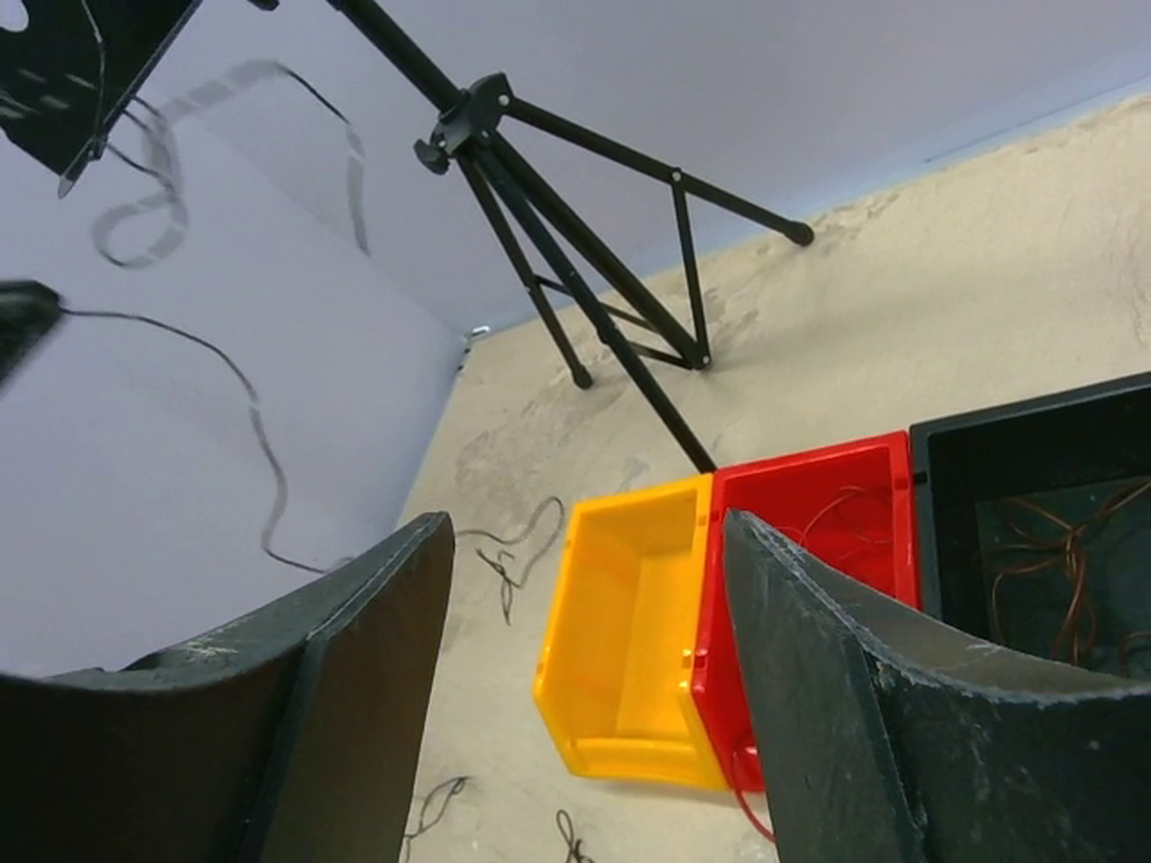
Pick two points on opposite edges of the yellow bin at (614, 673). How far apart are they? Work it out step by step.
Actual size ≈ 18.0 cm
Edge pixels: (618, 496), (633, 779)
Apparent size = √((633 − 618)² + (779 − 496)²) = 283 px
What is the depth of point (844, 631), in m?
0.082
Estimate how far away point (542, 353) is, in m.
0.830
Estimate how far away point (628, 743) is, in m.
0.428
